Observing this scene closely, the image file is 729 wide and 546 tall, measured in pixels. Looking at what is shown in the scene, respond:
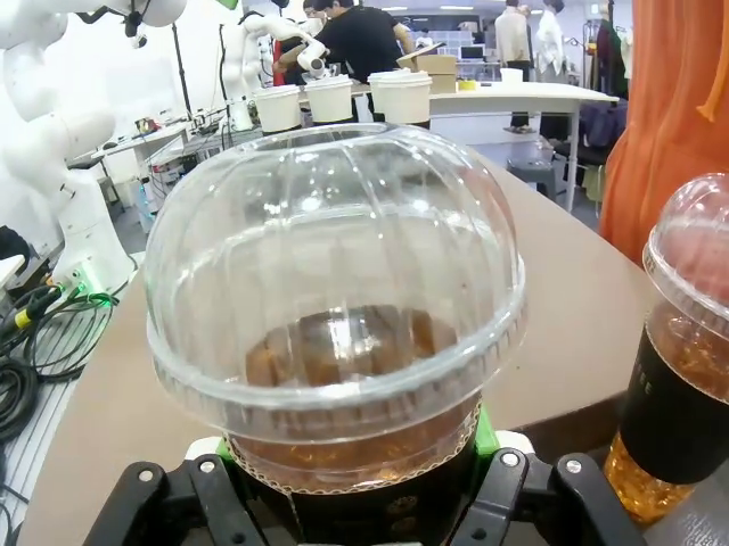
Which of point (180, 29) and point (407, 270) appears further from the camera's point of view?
point (180, 29)

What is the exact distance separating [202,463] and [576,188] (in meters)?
3.408

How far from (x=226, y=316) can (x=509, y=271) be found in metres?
0.062

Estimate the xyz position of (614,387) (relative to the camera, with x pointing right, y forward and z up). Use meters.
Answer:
(0.184, 0.260, -0.076)

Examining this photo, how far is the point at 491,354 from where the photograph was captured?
83 millimetres

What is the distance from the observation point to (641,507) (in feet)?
0.524

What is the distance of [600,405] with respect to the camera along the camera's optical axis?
0.217 metres

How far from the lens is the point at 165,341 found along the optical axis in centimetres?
8.4

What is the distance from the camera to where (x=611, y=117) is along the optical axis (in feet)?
7.623

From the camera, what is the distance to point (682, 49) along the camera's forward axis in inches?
11.47

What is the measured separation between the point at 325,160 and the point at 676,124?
447 mm

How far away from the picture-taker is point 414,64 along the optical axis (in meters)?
1.645

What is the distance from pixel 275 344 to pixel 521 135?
512.7 centimetres

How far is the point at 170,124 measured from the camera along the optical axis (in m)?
2.221

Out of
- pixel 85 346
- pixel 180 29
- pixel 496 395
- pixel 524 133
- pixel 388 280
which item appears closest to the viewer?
pixel 388 280

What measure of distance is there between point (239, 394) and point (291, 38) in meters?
2.534

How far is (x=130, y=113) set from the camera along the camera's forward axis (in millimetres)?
1994

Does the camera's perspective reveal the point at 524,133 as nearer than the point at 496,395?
No

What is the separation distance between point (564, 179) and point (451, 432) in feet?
10.601

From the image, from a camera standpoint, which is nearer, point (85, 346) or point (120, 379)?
point (120, 379)

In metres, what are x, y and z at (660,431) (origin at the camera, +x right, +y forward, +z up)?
(0.125, 0.135, -0.063)

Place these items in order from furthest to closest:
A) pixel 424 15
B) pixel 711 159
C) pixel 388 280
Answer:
pixel 424 15 → pixel 711 159 → pixel 388 280

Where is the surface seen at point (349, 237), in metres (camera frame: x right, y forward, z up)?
(-0.003, 0.080, 0.009)
